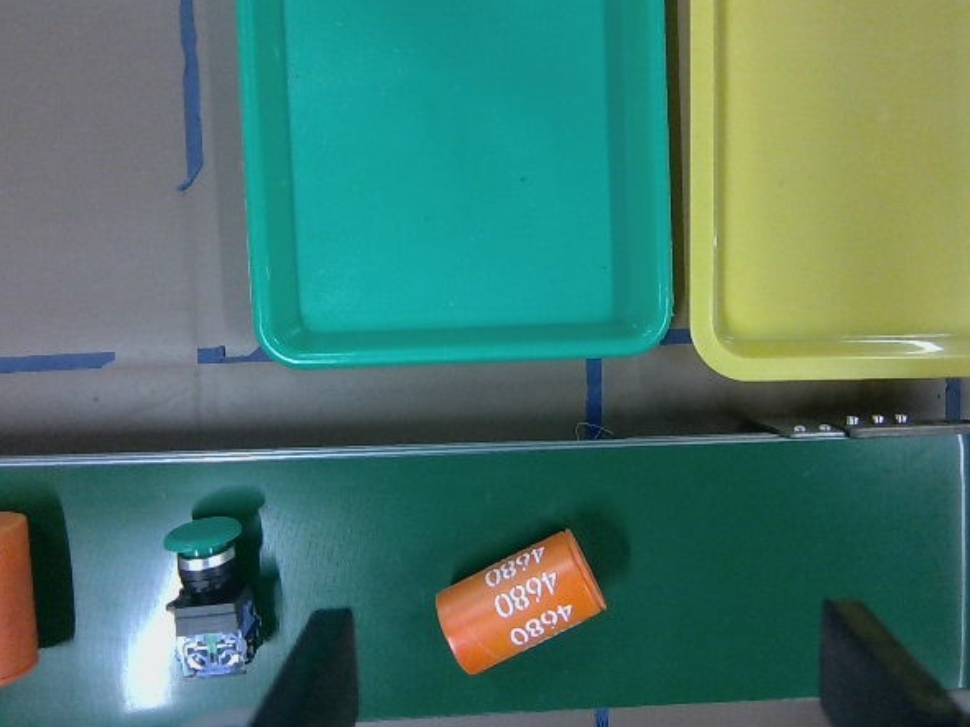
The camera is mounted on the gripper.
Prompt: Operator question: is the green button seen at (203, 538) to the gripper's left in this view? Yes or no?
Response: yes

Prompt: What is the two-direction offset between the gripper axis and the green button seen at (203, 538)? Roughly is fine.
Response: Go 7 in left and 3 in down.

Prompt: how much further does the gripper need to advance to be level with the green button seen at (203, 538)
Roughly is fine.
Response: It's 9 in.

